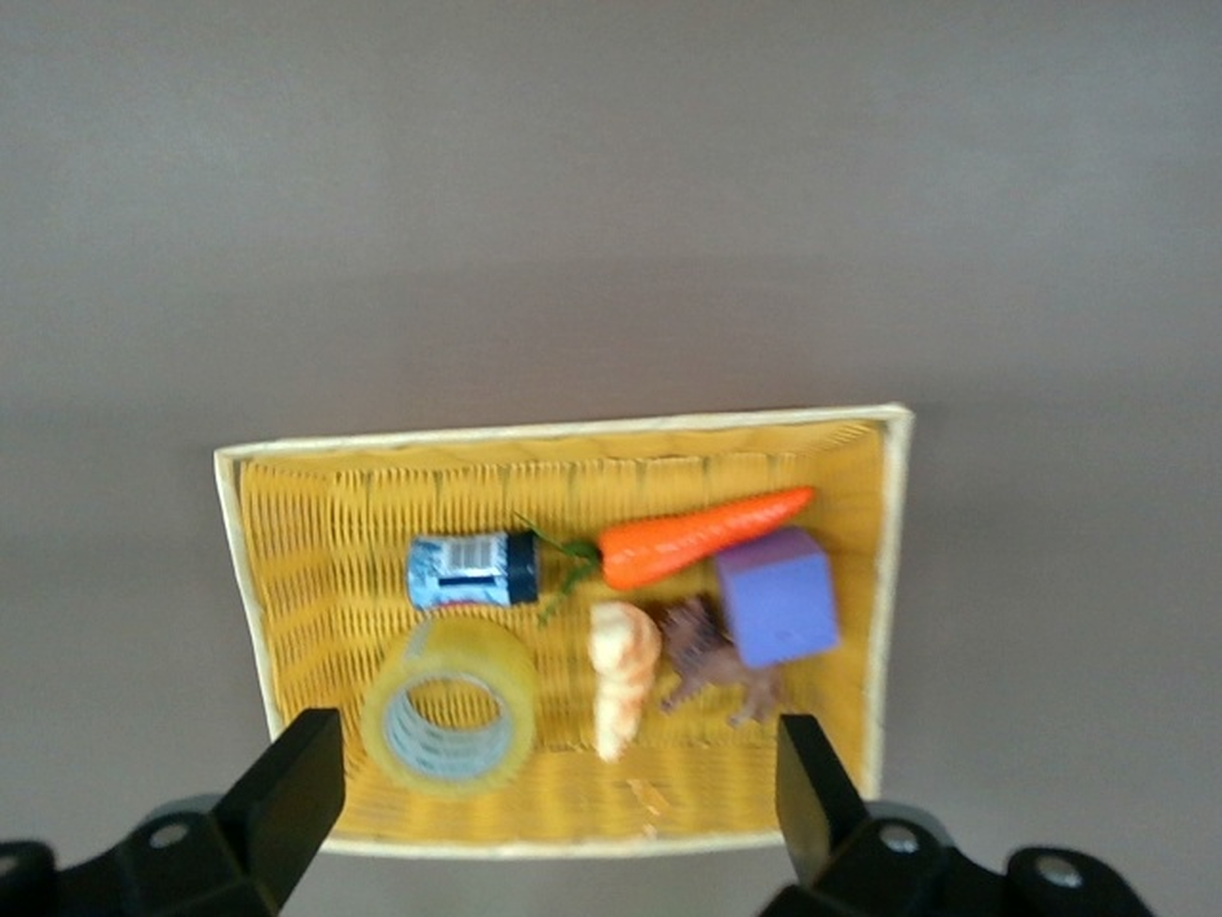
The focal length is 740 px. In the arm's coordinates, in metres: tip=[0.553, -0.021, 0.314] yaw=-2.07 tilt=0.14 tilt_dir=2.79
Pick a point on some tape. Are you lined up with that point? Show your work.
Tape: at (426, 755)
Going straight down, the gripper lands at: (581, 445)
Offset right in the image ≈ -0.109 m
Offset up in the image ≈ -0.214 m
Image right, in the arm's axes = (cos(yaw), sin(yaw)) = (cos(-2.07), sin(-2.07)) = (-0.479, -0.878)
Image up, in the arm's axes = (-sin(yaw), cos(yaw)) = (0.878, -0.479)
Move = offset right × image right + offset up × image up = -0.109 × (-0.479, -0.878) + (-0.214) × (0.878, -0.479) = (-0.136, 0.198) m
New position = tip + move = (0.553, -0.021) + (-0.136, 0.198) = (0.417, 0.177) m
Length of the move = √((-0.136)² + 0.198²) = 0.240 m
Lined up (within 0.02 m)? 0.240 ≥ 0.02, so no
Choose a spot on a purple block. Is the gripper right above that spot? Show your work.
Purple block: at (778, 600)
Going straight down, the gripper lands at: (581, 445)
Offset right in the image ≈ 0.115 m
Offset up in the image ≈ -0.091 m
Image right, in the arm's axes = (cos(yaw), sin(yaw)) = (cos(-2.07), sin(-2.07)) = (-0.479, -0.878)
Image up, in the arm's axes = (-sin(yaw), cos(yaw)) = (0.878, -0.479)
Move = offset right × image right + offset up × image up = 0.115 × (-0.479, -0.878) + (-0.091) × (0.878, -0.479) = (-0.135, -0.057) m
New position = tip + move = (0.553, -0.021) + (-0.135, -0.057) = (0.418, -0.078) m
Length of the move = √((-0.135)² + (-0.057)²) = 0.147 m
Lined up (within 0.02 m)? 0.147 ≥ 0.02, so no
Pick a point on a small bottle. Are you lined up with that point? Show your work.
Small bottle: at (489, 568)
Going straight down, the gripper lands at: (581, 445)
Offset right in the image ≈ -0.056 m
Offset up in the image ≈ -0.074 m
Image right, in the arm's axes = (cos(yaw), sin(yaw)) = (cos(-2.07), sin(-2.07)) = (-0.479, -0.878)
Image up, in the arm's axes = (-sin(yaw), cos(yaw)) = (0.878, -0.479)
Move = offset right × image right + offset up × image up = -0.056 × (-0.479, -0.878) + (-0.074) × (0.878, -0.479) = (-0.038, 0.085) m
New position = tip + move = (0.553, -0.021) + (-0.038, 0.085) = (0.515, 0.064) m
Length of the move = √((-0.038)² + 0.085²) = 0.093 m
Lined up (within 0.02 m)? 0.093 ≥ 0.02, so no
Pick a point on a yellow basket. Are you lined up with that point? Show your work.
Yellow basket: at (325, 514)
Going straight down, the gripper lands at: (581, 445)
Offset right in the image ≈ -0.167 m
Offset up in the image ≈ -0.052 m
Image right, in the arm's axes = (cos(yaw), sin(yaw)) = (cos(-2.07), sin(-2.07)) = (-0.479, -0.878)
Image up, in the arm's axes = (-sin(yaw), cos(yaw)) = (0.878, -0.479)
Move = offset right × image right + offset up × image up = -0.167 × (-0.479, -0.878) + (-0.052) × (0.878, -0.479) = (0.034, 0.172) m
New position = tip + move = (0.553, -0.021) + (0.034, 0.172) = (0.587, 0.151) m
Length of the move = √(0.034² + 0.172²) = 0.175 m
Lined up (within 0.02 m)? 0.175 ≥ 0.02, so no
